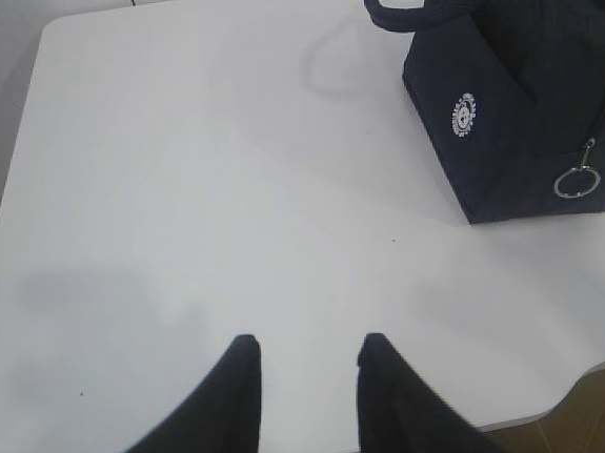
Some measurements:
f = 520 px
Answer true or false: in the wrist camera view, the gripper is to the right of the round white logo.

false

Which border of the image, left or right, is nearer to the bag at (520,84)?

right

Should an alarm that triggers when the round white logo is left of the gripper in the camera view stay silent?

yes

